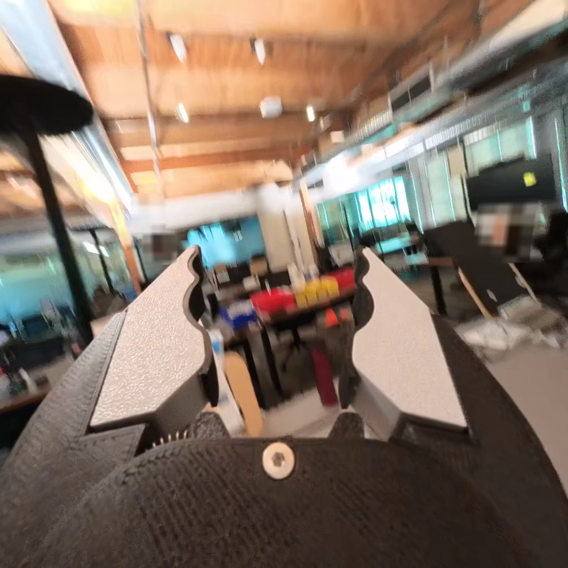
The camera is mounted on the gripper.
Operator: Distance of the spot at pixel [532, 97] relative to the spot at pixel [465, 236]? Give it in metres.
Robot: 5.673 m
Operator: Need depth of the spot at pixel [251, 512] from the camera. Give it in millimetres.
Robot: 46 mm
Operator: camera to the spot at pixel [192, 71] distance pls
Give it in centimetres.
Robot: 294.7 cm
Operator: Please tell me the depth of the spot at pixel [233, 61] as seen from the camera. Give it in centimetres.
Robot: 299.7 cm
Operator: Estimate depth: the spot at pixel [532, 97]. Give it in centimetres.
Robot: 461.2 cm
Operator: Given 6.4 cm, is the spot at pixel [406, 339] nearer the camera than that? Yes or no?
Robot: No
